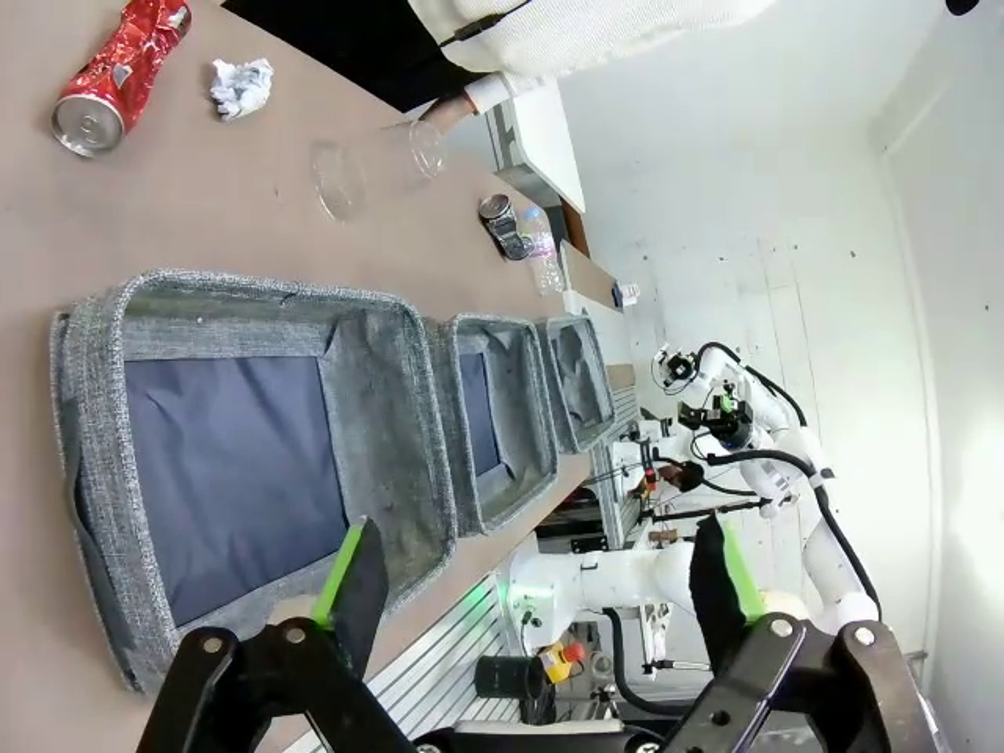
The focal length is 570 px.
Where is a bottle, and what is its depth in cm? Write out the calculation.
Location: (552, 278)
Edge pixels: (528, 209), (554, 293)
Size in the image = √((554 − 528)² + (293 − 209)²) = 88 px
Physical size ≈ 17.5 cm
Distance from the camera = focal length × physical size / size in the image = 570 × 17.5 / 88 = 113.4 cm
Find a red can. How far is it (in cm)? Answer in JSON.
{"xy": [99, 105], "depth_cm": 22.9}
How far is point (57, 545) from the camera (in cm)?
22.4
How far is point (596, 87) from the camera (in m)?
3.04
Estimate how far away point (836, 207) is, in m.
3.25
